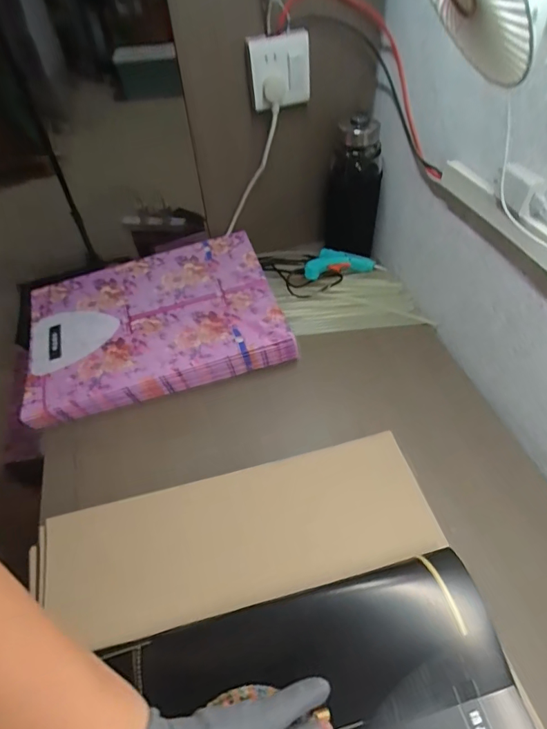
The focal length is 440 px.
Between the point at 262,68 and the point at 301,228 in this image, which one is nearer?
the point at 262,68

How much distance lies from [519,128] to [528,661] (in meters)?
0.599

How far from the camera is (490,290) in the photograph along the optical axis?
572 mm

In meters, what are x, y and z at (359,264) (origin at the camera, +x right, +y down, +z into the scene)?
(0.153, -0.178, 0.775)

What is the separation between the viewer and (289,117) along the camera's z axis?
658mm

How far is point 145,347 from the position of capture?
665 millimetres

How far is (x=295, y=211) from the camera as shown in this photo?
0.848 metres

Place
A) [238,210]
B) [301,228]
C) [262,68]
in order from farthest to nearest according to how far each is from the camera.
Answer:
[301,228] → [238,210] → [262,68]

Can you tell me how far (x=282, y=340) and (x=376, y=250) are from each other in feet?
1.132

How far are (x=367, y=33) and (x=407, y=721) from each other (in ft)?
2.687

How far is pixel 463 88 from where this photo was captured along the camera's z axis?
1.698ft

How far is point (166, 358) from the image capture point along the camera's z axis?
25.30 inches

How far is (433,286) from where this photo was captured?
0.708 m

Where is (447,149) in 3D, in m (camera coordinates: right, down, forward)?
(0.231, -0.284, 0.577)

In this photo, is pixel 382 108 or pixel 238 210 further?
pixel 238 210

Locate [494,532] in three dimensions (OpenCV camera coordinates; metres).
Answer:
(0.295, 0.225, 0.584)

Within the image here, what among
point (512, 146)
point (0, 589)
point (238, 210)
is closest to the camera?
point (0, 589)

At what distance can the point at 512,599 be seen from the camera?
21.45 inches

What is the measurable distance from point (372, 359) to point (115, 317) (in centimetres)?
42.3

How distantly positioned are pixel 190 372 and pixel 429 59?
525 mm

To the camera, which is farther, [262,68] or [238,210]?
[238,210]

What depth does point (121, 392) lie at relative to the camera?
24.24 inches

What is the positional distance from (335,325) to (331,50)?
40.3 centimetres
